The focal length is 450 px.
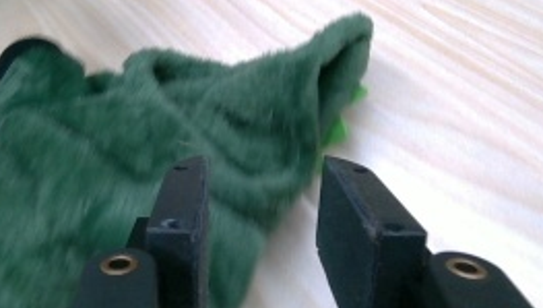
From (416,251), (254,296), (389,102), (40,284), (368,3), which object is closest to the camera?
(416,251)

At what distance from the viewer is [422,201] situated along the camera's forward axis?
20.0 cm

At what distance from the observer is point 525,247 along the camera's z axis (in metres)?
0.189

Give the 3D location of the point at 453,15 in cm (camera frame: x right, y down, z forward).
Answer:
(9.5, -7.3, 25.1)

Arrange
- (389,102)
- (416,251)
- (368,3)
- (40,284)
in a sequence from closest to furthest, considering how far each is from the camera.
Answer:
(416,251) → (40,284) → (389,102) → (368,3)

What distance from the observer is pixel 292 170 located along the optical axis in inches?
6.90

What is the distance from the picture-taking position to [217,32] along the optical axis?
0.255 metres

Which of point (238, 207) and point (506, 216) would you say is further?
point (506, 216)

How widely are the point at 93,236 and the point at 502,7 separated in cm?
23.5

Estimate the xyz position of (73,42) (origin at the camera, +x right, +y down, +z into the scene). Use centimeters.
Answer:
(-11.9, -6.7, 25.8)

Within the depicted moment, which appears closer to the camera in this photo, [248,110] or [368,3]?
[248,110]

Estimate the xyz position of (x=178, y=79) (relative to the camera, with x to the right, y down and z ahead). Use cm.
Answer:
(-4.4, -3.5, 21.0)

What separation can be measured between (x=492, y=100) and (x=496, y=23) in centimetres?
5.0

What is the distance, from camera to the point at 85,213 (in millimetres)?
157

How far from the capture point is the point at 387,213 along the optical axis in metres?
0.077

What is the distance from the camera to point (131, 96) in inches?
7.18

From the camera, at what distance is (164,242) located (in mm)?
69

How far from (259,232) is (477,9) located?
7.14 inches

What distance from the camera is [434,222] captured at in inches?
7.69

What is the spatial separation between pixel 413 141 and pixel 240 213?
0.326 ft

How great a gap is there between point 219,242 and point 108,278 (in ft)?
0.277

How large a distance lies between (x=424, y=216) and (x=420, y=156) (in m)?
0.029

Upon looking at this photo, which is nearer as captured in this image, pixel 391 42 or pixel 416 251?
pixel 416 251
